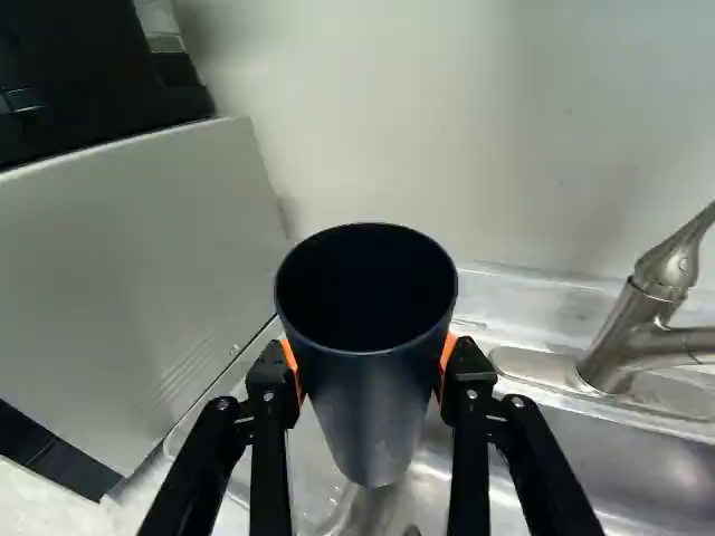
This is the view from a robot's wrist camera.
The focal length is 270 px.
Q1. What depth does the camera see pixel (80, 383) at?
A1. About 9.1 in from the camera.

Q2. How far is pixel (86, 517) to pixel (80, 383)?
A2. About 7.2 in.

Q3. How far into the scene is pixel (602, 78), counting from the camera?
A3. 10.5 in or so.

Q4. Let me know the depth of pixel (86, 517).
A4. Looks like 10.8 in.

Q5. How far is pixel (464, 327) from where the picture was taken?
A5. Approximately 17.7 in.

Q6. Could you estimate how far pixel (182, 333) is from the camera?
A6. Its depth is about 12.5 in.

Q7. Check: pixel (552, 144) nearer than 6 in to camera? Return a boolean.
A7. false

